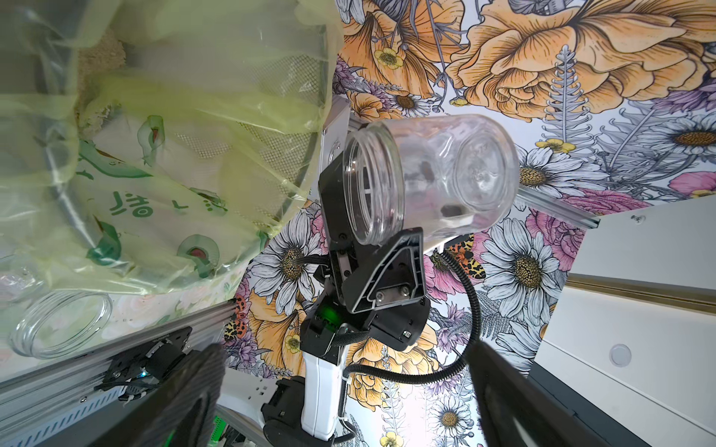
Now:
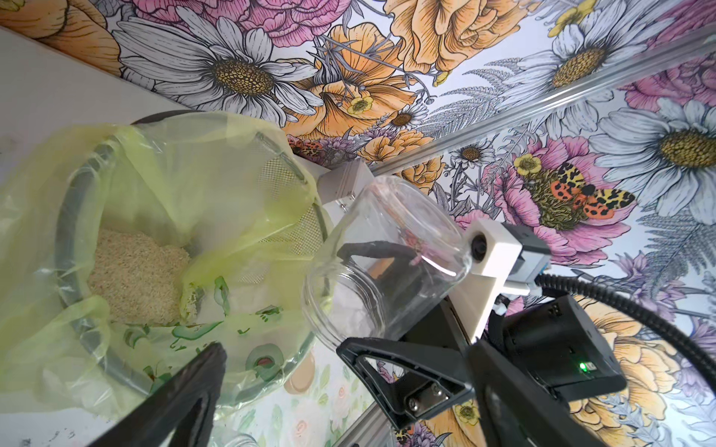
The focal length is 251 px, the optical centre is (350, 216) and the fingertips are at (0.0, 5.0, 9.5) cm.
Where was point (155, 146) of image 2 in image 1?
out of view
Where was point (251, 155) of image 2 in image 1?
[297, 36]
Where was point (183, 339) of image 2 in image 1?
[90, 164]
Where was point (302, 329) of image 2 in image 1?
[246, 241]
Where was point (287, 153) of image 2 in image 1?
[329, 64]
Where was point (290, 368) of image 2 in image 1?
[222, 272]
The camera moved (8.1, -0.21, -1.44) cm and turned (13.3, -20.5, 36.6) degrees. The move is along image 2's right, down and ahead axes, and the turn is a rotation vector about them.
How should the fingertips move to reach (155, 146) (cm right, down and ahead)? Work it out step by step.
In image 1: out of view, so can't triangulate
Estimated depth ≈ 18.0 cm
Right of the camera ≈ -14.0 cm
Down from the camera ≈ -4.7 cm
Offset = (right, down, depth) − fingertips = (-14.0, -4.7, 18.0) − (0.0, 5.0, 9.5) = (-14.0, -9.7, 8.5) cm
If I closed now, would that point be between the fingertips? no
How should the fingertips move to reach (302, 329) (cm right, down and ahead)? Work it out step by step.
In image 1: (246, 241)
Lens distortion: small
Without the rotation = (246, 241) rotated by (-13.3, 20.5, -36.6) degrees = (385, 327)
Shift in x = 385 − 302 = 83 px
Pixels from centre = 385 − 350 = 35 px
Depth = (focal length × move right − pixels from centre × move ahead) / shift = (251 × 8.1 − 35 × (-1.44)) / 83 = (2033.1 − (-50.4)) / 83 = 2083.5 / 83 = 25.1 cm
Right of the camera ≈ -4.7 cm
Down from the camera ≈ 10.6 cm
Offset = (right, down, depth) − fingertips = (-4.7, 10.6, 25.1) − (0.0, 5.0, 9.5) = (-4.7, 5.6, 15.6) cm
If I closed now, would that point be between the fingertips? no
